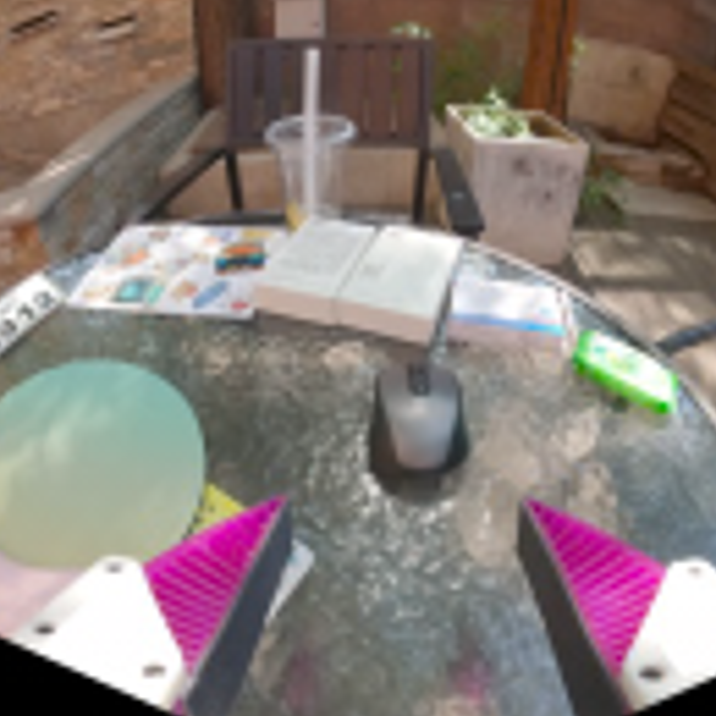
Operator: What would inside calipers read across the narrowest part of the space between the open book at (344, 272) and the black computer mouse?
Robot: 5 centimeters
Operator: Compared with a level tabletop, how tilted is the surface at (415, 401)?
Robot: 5 deg
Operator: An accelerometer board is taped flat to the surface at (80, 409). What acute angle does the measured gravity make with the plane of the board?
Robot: 88 deg
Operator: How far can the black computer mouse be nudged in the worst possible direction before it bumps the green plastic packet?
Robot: 11 centimeters
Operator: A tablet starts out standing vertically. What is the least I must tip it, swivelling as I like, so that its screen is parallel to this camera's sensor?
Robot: 45 deg
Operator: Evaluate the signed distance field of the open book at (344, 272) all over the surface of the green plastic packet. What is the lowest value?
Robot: 10 centimeters
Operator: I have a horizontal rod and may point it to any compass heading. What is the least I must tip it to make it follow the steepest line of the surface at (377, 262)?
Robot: 0 deg
